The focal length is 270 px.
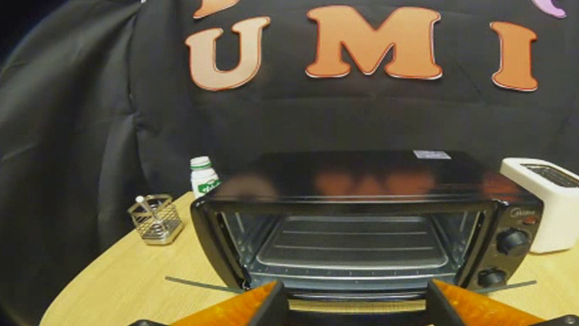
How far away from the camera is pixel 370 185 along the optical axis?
24.7cm

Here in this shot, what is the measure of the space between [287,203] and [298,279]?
11.4 centimetres

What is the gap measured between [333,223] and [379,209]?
0.183m

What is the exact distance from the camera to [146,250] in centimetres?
47.7

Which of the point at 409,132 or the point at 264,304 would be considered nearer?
the point at 264,304

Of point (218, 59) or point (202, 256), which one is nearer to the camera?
point (202, 256)

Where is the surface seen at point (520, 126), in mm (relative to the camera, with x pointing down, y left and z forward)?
(-153, -690, 595)

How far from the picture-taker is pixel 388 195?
8.54 inches

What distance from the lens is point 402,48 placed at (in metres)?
0.666

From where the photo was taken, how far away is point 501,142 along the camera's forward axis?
0.629 metres

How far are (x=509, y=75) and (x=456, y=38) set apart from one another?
211 millimetres

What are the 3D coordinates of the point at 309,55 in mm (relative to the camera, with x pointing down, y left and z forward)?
(-369, -42, 750)

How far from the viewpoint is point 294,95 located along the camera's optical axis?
80.7 cm

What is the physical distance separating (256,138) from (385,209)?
0.712 m

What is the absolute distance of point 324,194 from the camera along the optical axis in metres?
0.234

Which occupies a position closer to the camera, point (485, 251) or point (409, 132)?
point (485, 251)

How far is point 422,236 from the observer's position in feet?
1.001

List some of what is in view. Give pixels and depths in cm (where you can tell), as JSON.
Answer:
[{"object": "green label", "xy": [204, 177], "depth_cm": 47.2}, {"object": "black toaster oven", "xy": [364, 229], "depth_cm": 35.1}, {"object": "little wire basket", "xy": [155, 219]}, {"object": "white slot toaster", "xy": [555, 200], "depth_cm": 23.8}]
